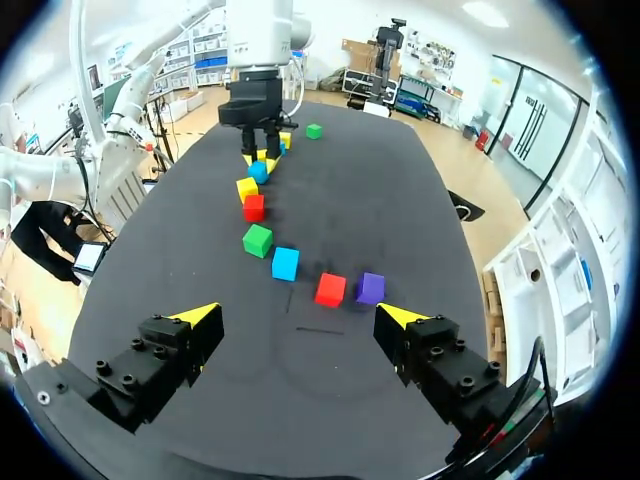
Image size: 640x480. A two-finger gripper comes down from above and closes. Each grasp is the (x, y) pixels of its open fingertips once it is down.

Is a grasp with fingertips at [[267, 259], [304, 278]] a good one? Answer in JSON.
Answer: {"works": true}

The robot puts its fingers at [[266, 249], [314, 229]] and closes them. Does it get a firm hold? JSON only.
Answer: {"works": false, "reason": "misses"}

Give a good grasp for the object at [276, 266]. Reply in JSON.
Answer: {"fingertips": [[267, 264], [305, 272]]}

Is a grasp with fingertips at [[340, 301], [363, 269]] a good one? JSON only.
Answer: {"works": false, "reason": "finger_hits_object"}

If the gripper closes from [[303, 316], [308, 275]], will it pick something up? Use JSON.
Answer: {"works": false, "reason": "slips"}

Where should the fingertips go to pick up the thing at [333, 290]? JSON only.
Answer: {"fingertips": [[309, 288], [348, 298]]}

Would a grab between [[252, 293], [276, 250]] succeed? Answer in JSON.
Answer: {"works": false, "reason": "slips"}

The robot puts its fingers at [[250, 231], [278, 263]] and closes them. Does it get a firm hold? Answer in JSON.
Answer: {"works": false, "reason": "blocked"}

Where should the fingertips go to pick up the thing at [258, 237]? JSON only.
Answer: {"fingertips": [[246, 266], [272, 227]]}

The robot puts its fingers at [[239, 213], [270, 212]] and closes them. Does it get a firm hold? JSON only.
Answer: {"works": true}

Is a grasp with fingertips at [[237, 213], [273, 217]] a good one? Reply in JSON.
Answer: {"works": true}

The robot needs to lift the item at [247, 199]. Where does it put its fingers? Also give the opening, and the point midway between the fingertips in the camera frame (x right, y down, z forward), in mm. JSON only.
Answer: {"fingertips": [[239, 212], [271, 211]], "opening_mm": 52, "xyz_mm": [-83, -34, 331]}

